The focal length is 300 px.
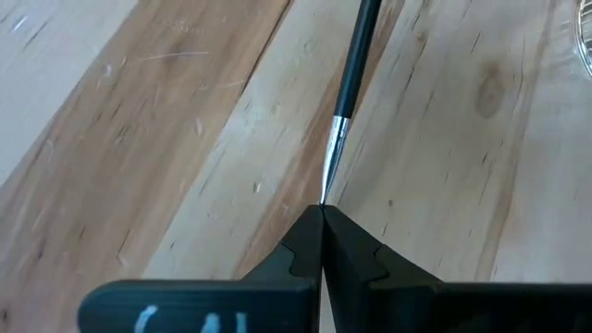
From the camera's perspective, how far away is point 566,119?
7.04 inches

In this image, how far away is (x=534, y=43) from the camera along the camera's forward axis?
0.173 m

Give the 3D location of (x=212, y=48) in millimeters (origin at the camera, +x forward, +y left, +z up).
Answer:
(106, 30, 43)

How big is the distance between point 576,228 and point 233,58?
212 millimetres

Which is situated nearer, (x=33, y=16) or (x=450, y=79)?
(x=33, y=16)

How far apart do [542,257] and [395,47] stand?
13.8 cm

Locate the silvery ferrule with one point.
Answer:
(338, 139)

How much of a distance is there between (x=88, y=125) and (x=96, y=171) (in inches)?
0.56

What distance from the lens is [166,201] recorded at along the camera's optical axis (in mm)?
97

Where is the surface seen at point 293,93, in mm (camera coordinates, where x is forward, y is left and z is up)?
(116, 2, 29)

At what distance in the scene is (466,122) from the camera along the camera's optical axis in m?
0.148

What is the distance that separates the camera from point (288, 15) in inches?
4.63

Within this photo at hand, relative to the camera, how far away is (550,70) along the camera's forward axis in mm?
177

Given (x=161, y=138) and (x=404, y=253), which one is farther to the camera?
(x=404, y=253)

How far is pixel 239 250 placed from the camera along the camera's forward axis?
0.104 m

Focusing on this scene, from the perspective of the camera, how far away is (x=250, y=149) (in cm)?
10.8

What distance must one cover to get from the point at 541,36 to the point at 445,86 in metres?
0.089

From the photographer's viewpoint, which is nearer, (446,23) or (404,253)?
(404,253)
